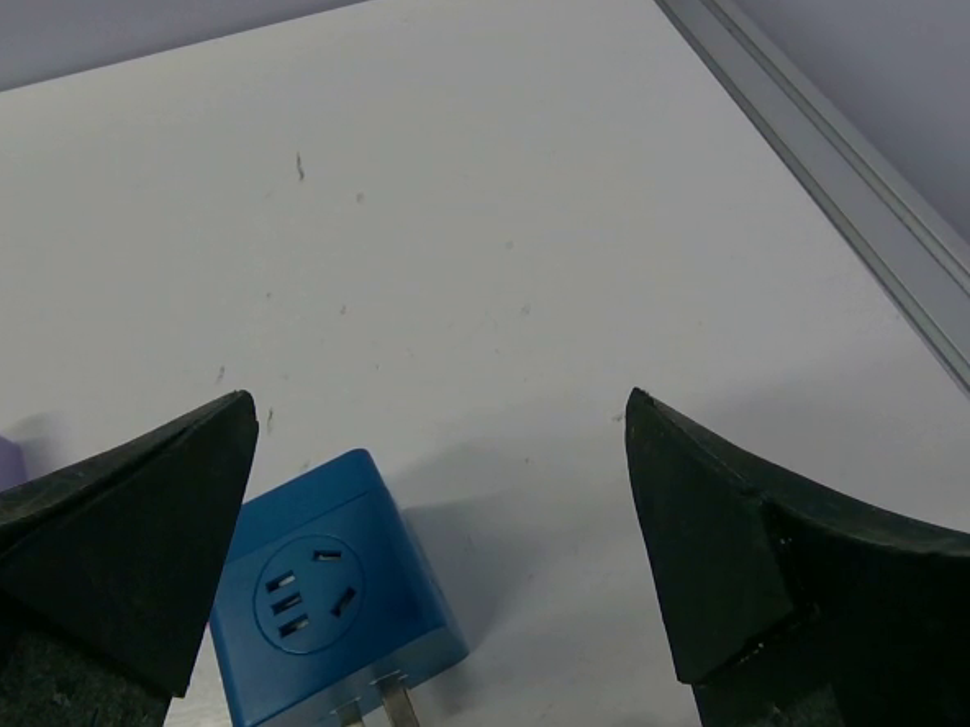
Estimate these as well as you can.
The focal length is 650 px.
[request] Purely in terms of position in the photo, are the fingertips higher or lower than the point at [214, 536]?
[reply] higher
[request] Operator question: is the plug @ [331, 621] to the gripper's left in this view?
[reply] yes
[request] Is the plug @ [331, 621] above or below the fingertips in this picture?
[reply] below
